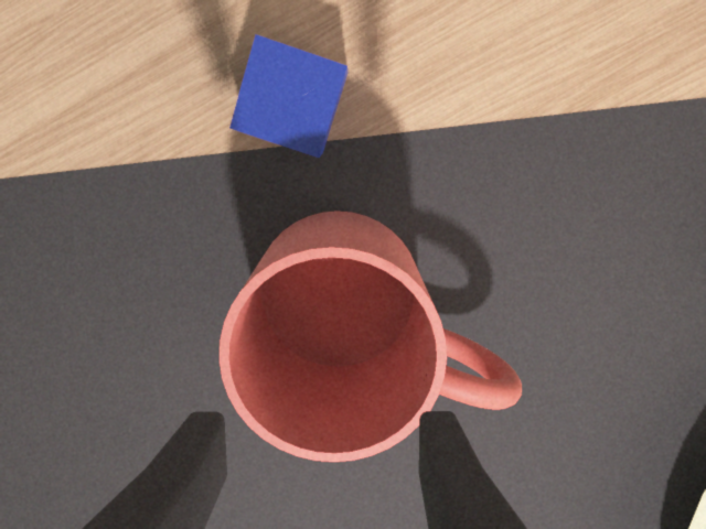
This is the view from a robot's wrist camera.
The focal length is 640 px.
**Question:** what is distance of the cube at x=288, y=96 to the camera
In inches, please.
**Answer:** 8.8

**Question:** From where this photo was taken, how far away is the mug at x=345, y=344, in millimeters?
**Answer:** 275

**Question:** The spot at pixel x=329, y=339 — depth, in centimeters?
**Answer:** 27.4

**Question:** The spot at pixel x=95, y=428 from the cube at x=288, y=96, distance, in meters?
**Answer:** 0.175

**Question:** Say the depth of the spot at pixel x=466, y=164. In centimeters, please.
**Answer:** 26.2

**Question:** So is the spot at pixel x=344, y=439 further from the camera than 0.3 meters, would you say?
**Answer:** no

